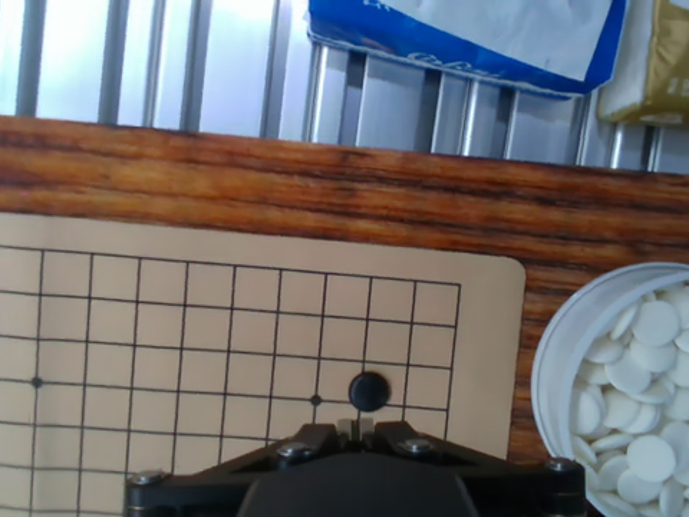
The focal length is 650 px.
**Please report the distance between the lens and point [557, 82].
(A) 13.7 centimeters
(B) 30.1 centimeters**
B

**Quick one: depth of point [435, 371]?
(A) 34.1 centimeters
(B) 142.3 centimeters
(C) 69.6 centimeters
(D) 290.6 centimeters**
A

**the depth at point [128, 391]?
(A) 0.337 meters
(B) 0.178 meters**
A

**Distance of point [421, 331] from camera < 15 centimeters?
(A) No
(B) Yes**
A

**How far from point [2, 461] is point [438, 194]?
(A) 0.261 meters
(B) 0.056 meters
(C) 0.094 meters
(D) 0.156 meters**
A

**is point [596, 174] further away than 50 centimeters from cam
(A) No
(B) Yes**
A

